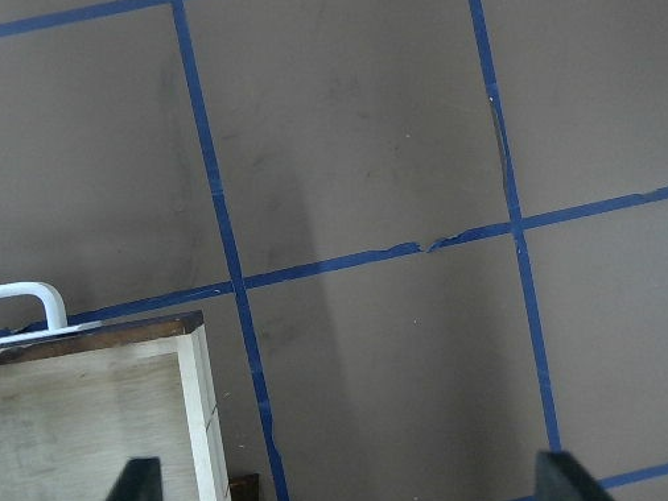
the white bar handle sideways distance from gripper: 16 centimeters left
the white bar handle observed depth: 36 centimeters
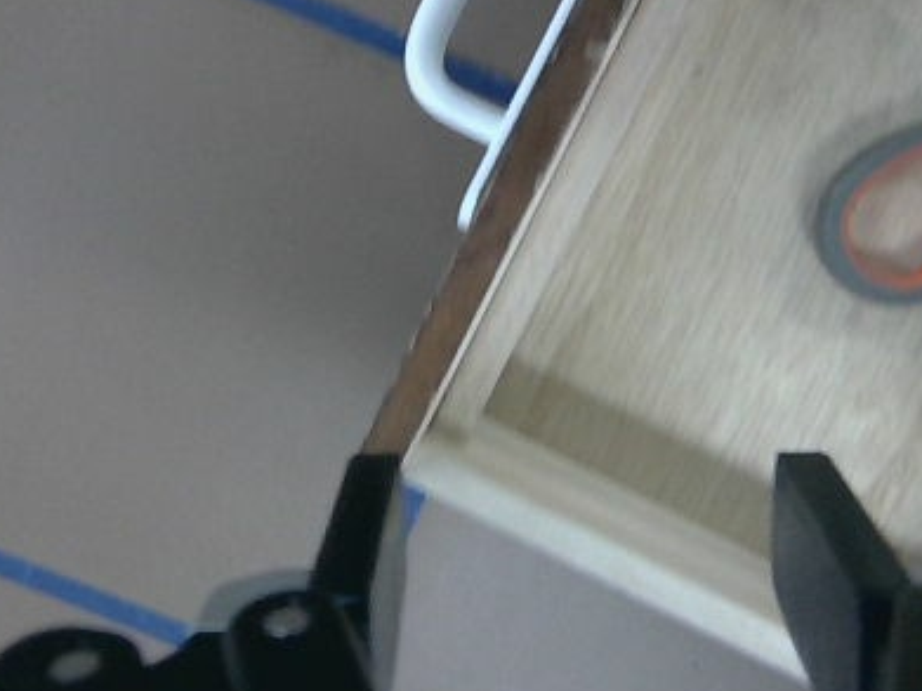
the white bar handle at (x=444, y=102) observed depth: 26 centimeters
